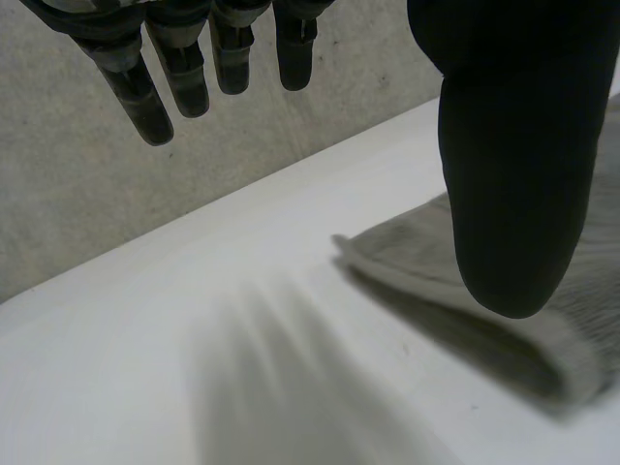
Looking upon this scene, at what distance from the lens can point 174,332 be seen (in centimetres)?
32.1

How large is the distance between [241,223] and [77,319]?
0.219 metres

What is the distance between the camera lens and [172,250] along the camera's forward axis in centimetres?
50.8

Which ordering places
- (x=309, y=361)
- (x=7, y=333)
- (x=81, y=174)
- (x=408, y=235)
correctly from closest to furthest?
1. (x=309, y=361)
2. (x=408, y=235)
3. (x=7, y=333)
4. (x=81, y=174)

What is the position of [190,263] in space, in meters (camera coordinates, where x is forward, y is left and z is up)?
(0.441, 0.140, -0.033)

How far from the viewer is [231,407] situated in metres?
0.222

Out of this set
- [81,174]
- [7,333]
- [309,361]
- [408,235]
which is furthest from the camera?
[81,174]

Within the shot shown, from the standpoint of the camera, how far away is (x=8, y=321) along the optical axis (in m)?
0.505

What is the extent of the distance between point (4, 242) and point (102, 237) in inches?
5.17

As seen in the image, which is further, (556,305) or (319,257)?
(319,257)

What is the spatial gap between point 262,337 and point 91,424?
127 millimetres

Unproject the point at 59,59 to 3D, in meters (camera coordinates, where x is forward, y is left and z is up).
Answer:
(0.531, 0.355, 0.249)

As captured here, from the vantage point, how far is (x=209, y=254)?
447 mm

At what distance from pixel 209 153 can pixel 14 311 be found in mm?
367

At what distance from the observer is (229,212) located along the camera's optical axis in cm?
57.2

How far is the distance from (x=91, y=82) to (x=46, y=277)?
1.025ft

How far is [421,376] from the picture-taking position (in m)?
0.194

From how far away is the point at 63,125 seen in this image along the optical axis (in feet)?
1.821

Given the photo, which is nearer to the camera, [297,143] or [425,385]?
[425,385]

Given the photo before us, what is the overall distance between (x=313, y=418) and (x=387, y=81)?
68.7 centimetres

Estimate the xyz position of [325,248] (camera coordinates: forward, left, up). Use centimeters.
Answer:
(35.7, -1.3, -1.2)

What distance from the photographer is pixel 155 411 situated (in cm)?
24.2
